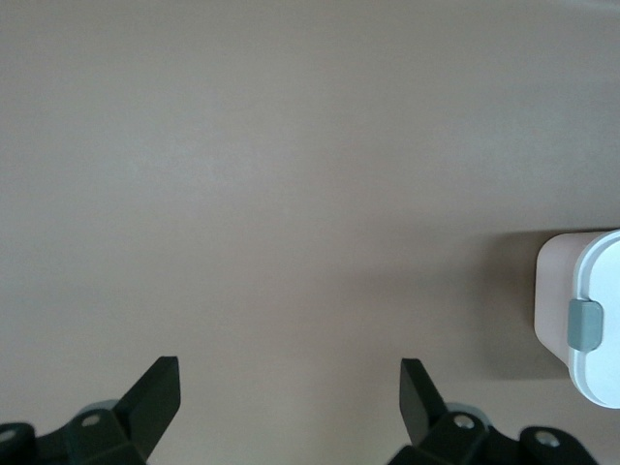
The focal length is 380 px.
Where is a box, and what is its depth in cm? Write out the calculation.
Pixel: (552, 291)
Endpoints: (576, 232), (576, 387)
Span in pixels = 387 - 232 = 155 px
Real span ~ 21.2 cm
Distance = focal length * real span / span in pixels = 380 * 21.2 / 155 = 52.0 cm
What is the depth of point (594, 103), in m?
0.585
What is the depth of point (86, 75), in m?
0.588
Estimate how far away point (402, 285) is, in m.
0.627
